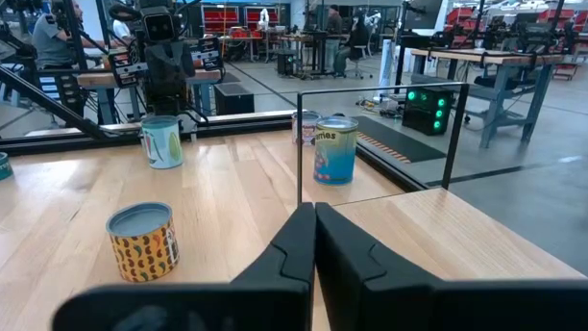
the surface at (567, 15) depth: 3.23 metres
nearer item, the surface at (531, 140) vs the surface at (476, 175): The surface at (476, 175)
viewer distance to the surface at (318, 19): 4.92 metres
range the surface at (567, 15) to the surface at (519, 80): 0.90 metres
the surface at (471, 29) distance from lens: 3.48 metres
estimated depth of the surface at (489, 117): 3.20 metres
